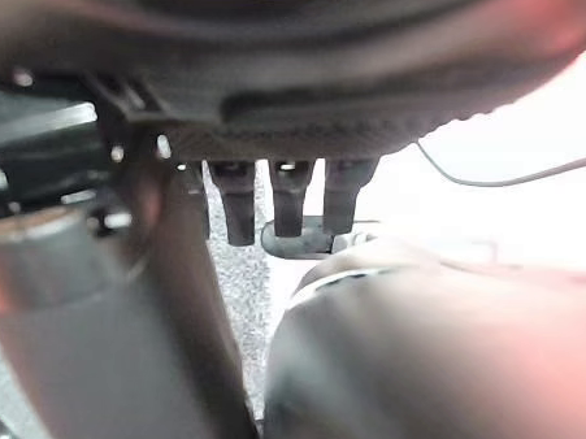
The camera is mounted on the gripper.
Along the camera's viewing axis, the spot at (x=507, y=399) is 4.3 in out.
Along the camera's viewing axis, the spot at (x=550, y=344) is 5.0 in out.
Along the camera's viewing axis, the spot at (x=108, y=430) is 2.6 in out.
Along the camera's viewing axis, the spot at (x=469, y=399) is 4.3 in out.
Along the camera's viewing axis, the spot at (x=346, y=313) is 4.8 in out.
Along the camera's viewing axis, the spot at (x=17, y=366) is 2.2 in out.
